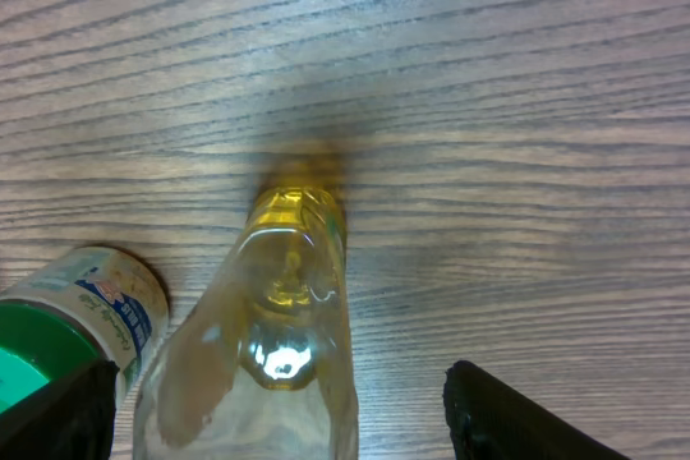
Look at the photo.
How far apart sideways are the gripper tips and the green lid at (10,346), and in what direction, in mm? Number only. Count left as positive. +88
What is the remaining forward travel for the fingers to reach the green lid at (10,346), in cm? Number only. 3.0
